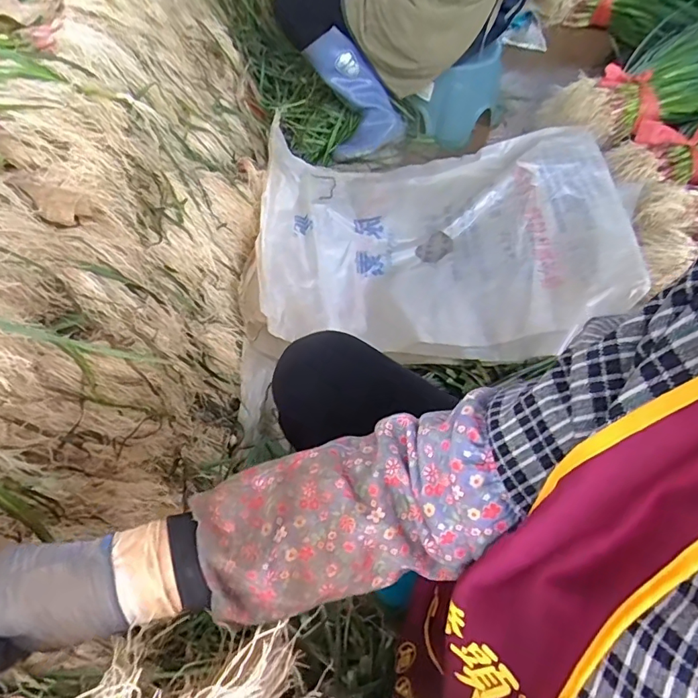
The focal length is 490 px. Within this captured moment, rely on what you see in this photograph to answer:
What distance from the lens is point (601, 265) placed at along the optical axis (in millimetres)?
1011

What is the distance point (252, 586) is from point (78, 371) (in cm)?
36.5

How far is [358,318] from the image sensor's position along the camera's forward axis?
1076mm

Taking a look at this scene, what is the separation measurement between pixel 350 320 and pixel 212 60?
711mm

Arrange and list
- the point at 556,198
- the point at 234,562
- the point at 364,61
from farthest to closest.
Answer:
the point at 364,61
the point at 556,198
the point at 234,562

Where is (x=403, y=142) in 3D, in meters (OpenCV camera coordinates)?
(0.164, -0.625, 1.494)

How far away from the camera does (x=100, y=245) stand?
62.8 centimetres

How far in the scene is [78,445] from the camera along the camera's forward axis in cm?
54.3

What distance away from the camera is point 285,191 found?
3.812 ft

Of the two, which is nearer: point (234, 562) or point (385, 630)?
point (234, 562)

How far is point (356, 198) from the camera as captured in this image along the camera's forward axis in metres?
1.326

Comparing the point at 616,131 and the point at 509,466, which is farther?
the point at 616,131

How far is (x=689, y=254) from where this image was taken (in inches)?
39.36

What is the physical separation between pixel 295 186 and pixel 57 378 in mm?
807

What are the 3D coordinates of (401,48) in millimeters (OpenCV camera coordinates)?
(134, -775, 1273)

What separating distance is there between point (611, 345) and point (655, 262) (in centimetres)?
93.2

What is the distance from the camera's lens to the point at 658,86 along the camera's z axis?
1.329m

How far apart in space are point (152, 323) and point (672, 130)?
1321 mm

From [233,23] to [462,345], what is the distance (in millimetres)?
1127

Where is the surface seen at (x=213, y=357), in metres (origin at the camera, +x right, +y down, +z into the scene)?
(-0.236, 0.015, 0.861)

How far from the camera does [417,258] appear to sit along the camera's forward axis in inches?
46.47

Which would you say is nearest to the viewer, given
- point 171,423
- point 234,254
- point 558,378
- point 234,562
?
point 558,378

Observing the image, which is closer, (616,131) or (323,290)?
(323,290)
